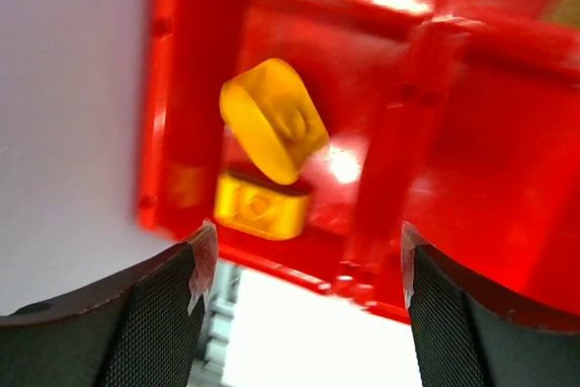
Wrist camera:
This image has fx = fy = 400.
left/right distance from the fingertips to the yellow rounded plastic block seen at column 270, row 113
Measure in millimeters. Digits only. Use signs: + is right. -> -23
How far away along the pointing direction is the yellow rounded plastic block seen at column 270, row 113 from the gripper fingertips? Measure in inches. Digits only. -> 3.2
